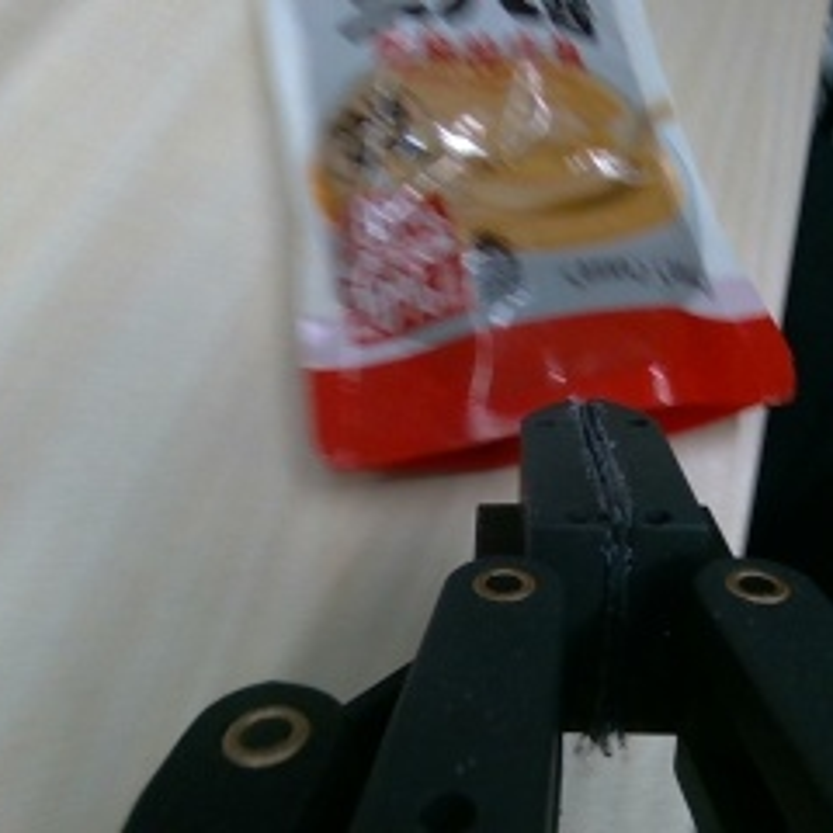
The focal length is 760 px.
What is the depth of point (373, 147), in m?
0.147
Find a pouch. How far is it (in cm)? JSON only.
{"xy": [511, 209], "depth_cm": 14.3}
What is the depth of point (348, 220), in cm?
14.3
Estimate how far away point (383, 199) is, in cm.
14.3
